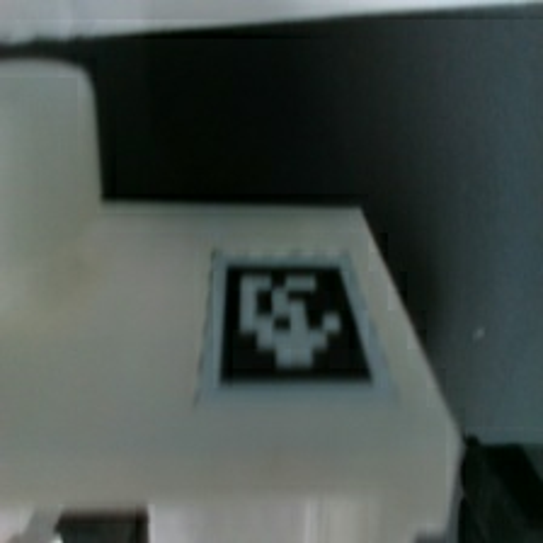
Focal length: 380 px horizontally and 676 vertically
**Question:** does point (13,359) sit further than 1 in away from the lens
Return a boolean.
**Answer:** True

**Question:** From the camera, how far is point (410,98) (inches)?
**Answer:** 3.1 in.

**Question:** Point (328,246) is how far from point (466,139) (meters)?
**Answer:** 0.035 m.

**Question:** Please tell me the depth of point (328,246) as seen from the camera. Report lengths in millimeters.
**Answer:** 73 mm.

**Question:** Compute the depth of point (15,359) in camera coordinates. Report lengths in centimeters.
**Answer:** 4.9 cm.

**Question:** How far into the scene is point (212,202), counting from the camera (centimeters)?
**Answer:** 8.2 cm.

